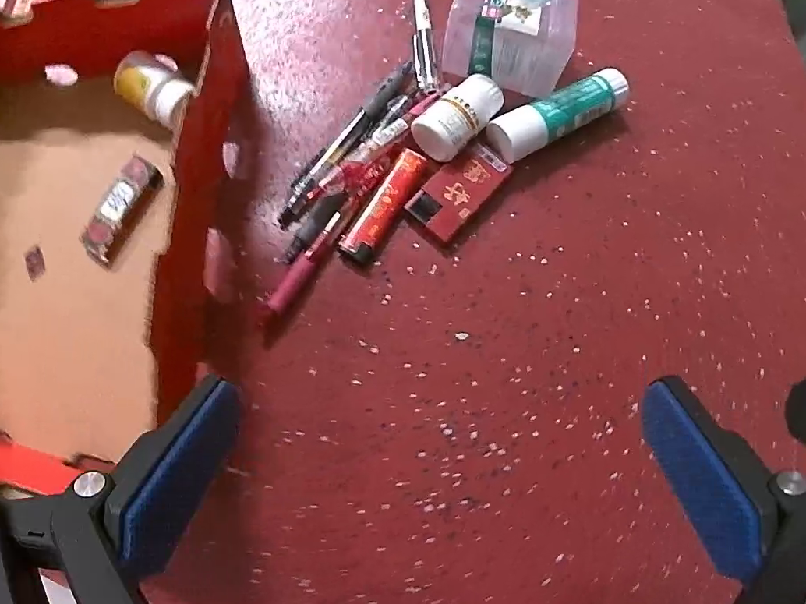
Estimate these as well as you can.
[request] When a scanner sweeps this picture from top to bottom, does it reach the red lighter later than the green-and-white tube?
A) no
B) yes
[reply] B) yes
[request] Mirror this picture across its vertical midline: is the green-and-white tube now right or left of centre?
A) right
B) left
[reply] B) left
